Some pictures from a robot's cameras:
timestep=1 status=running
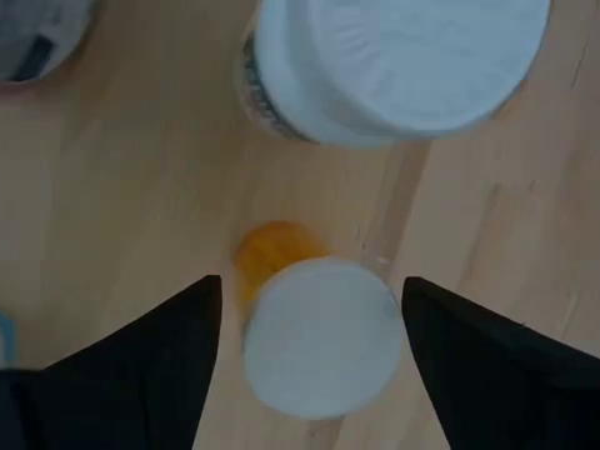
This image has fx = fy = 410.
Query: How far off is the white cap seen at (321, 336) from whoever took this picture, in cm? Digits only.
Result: 10.4
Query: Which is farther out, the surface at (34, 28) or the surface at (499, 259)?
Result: surface at (499, 259)
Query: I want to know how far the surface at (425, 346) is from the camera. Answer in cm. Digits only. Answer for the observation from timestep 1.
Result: 9.6
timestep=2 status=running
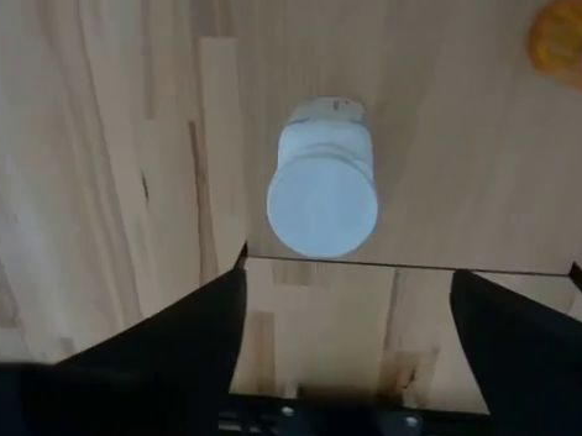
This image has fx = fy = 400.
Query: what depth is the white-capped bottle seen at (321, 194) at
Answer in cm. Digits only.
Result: 13.8
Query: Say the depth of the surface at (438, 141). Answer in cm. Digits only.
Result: 20.5
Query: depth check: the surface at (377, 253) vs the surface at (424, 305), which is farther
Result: surface at (424, 305)
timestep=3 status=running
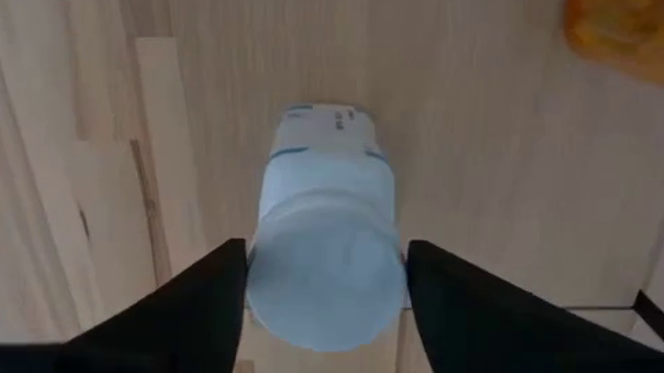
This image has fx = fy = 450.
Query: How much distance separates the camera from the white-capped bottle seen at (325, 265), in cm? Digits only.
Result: 10.3
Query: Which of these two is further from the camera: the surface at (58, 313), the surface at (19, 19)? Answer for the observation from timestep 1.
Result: surface at (58, 313)
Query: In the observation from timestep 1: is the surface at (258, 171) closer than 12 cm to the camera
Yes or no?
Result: no
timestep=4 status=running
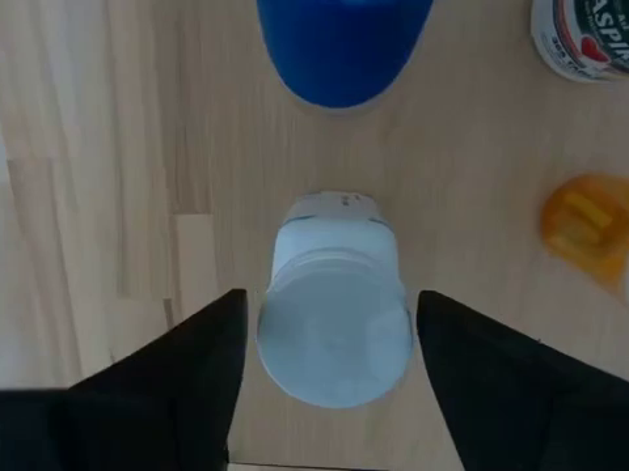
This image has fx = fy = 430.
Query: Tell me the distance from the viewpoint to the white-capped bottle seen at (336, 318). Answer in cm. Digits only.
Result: 10.0
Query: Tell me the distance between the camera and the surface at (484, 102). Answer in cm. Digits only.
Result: 16.6
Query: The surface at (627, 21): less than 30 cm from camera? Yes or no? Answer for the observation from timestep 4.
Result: yes
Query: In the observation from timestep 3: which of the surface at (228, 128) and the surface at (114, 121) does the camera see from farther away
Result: surface at (114, 121)
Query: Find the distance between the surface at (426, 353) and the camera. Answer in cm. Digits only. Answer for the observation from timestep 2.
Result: 32.8
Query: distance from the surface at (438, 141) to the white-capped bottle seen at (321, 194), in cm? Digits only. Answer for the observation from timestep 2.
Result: 10.0
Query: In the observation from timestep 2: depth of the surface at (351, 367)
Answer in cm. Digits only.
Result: 34.5
